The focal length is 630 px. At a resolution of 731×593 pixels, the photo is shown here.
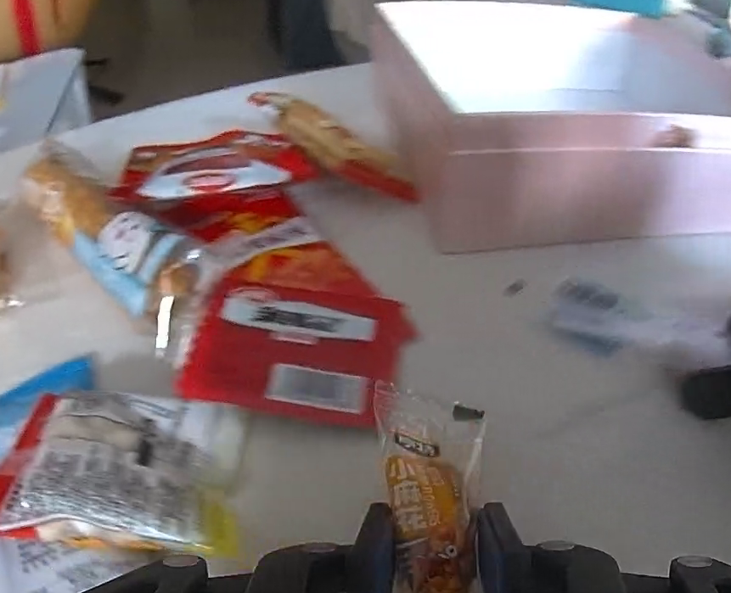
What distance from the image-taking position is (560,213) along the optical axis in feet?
0.899

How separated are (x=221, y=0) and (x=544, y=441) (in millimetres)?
3067

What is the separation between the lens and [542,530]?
0.171m

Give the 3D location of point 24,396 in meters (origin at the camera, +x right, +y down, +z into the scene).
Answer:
(-0.128, 0.034, 0.210)

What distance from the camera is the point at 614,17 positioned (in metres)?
0.407

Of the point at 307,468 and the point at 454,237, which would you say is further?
the point at 454,237

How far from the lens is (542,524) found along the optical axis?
0.173 metres

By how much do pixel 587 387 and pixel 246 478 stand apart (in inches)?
4.82

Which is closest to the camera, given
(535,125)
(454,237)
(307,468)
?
(307,468)

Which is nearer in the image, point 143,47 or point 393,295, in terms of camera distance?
point 393,295

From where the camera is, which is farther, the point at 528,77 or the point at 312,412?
the point at 528,77

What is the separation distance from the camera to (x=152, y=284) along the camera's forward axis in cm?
22.5

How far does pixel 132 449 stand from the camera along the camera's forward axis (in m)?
0.170

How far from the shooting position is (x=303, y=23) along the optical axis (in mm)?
1871

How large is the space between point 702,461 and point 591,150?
0.138 meters

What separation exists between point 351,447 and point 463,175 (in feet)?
0.402

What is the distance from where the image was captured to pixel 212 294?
232 millimetres

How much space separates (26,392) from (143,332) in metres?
0.053

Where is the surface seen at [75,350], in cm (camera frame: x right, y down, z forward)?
(-11.6, 1.9, 23.5)

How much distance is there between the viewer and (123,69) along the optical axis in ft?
6.906

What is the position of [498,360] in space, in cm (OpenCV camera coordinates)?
(4.8, 2.3, 22.7)

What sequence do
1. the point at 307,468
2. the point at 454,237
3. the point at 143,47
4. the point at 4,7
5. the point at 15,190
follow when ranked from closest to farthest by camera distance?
the point at 307,468
the point at 454,237
the point at 15,190
the point at 4,7
the point at 143,47

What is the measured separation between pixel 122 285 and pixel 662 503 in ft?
0.677
